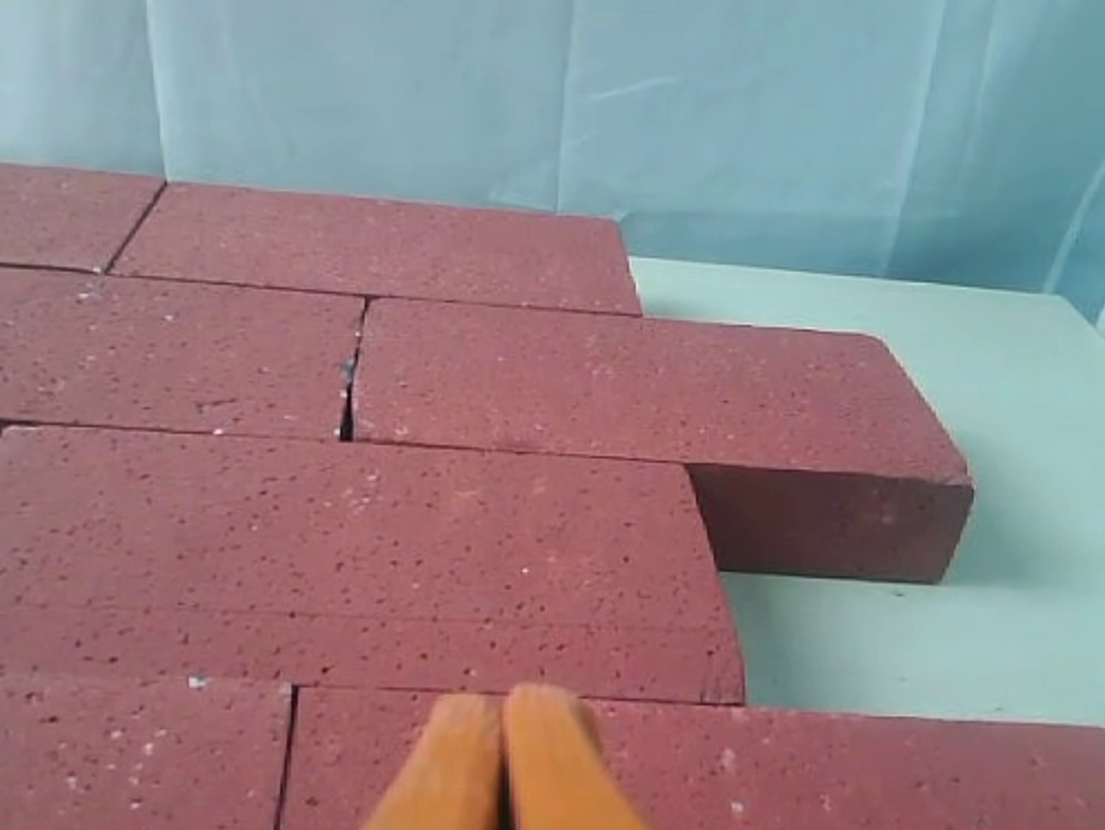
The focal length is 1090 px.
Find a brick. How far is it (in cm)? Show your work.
Position in the image: (823, 466)
Edges: (357, 418), (965, 466)
Apparent span = sqrt((965 - 357)**2 + (466 - 418)**2) = 610 px
True span ~ 22.9 cm
Distance from the camera = focal length * true span / apparent span = 1090 * 22.9 / 610 = 40.9 cm
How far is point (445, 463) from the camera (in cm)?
38.5
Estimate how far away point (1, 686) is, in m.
0.281
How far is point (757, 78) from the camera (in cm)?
65.2
